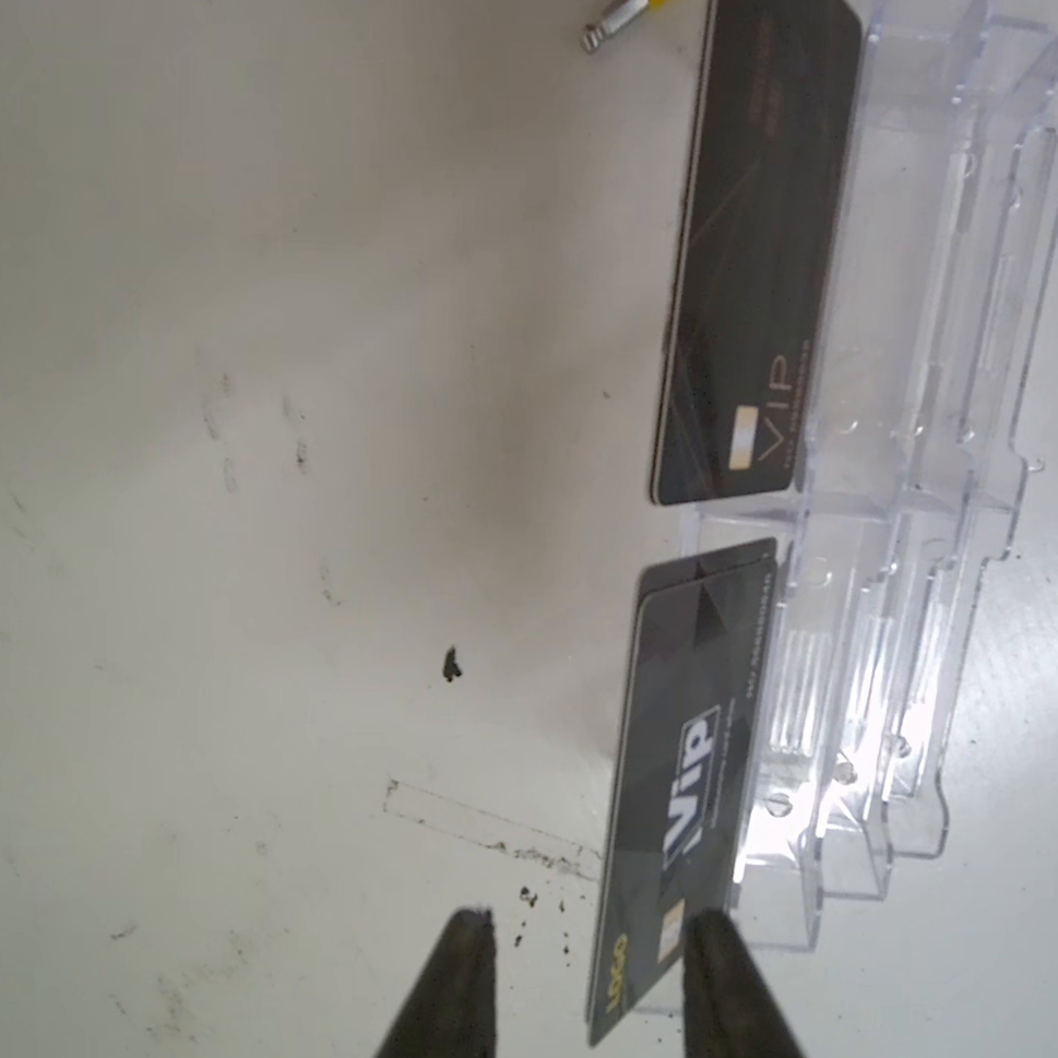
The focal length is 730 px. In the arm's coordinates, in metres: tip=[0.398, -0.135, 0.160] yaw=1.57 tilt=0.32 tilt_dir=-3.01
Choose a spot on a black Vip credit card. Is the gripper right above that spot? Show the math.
Black Vip credit card: at (679, 787)
Spot straight below the gripper: (603, 813)
Offset right in the picture: about 0.014 m
Offset up in the picture: about -0.002 m
Picture right, in the arm's axes = (cos(yaw), sin(yaw)) = (cos(1.57), sin(1.57)) = (0.001, 1.000)
Picture up, in the arm's axes = (-sin(yaw), cos(yaw)) = (-1.000, 0.001)
Move = offset right * picture right + offset up * picture up = 0.014 * (0.001, 1.000) + (-0.002) * (-1.000, 0.001) = (0.002, 0.014) m
Goal = tip + move = (0.398, -0.135) + (0.002, 0.014) = (0.400, -0.121) m
Distance to move = sqrt(0.002^2 + 0.014^2) = 0.014 m
Lined up (within 0.02 m)? 0.014 < 0.02, so yes
